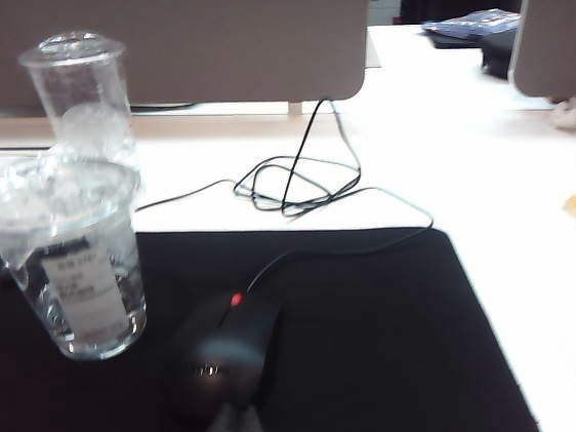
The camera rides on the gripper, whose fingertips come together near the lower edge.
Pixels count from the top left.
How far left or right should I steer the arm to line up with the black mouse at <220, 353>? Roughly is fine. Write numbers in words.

Left: three centimetres

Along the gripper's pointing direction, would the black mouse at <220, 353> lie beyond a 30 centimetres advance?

No

